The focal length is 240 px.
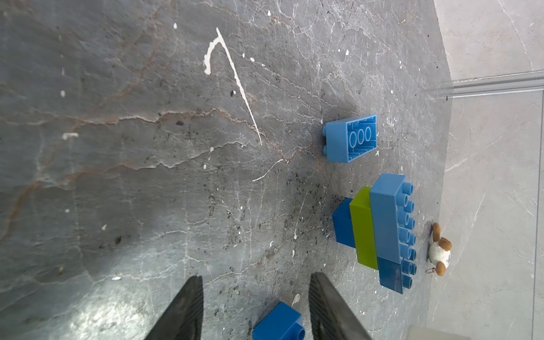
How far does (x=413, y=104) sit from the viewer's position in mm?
422

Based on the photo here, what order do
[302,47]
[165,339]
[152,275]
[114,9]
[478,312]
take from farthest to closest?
1. [478,312]
2. [302,47]
3. [152,275]
4. [114,9]
5. [165,339]

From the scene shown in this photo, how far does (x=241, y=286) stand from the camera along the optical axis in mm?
157

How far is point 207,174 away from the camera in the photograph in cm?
13.0

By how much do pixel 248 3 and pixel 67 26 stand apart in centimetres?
9.7

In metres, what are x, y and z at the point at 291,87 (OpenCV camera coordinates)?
(0.014, -0.058, 0.177)

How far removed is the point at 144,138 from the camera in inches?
4.11

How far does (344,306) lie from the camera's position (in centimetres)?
8.2

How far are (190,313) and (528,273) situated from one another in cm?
82.5

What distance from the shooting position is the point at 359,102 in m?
0.264

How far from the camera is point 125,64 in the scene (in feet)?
0.313

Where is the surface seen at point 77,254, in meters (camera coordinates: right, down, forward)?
(-0.076, 0.031, 0.090)

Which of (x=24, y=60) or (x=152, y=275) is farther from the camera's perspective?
(x=152, y=275)

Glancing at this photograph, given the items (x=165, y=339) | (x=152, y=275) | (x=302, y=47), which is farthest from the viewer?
(x=302, y=47)

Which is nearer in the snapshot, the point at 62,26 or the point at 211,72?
the point at 62,26

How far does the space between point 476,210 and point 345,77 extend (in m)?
0.675

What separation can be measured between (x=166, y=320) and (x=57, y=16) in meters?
0.104

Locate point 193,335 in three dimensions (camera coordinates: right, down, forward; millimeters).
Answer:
(-30, 58, 91)

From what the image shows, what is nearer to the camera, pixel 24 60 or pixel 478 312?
pixel 24 60

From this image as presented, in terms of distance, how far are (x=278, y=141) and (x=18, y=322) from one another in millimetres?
147

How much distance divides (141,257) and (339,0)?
0.246 m

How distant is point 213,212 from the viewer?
136 millimetres

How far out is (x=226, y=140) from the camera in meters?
0.138
